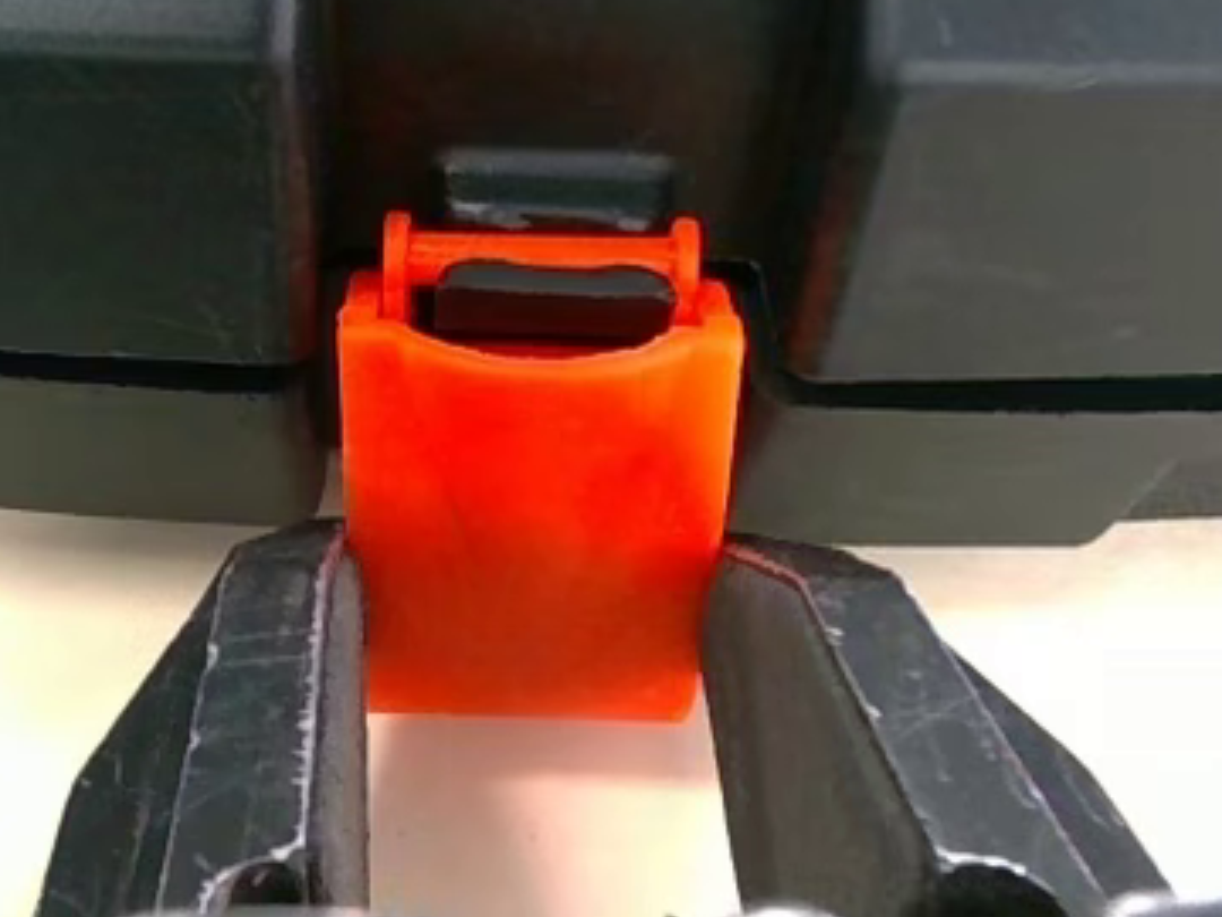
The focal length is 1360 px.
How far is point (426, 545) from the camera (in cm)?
10.0
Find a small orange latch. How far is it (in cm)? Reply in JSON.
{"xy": [531, 521], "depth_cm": 9.8}
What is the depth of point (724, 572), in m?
0.10
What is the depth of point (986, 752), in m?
0.07
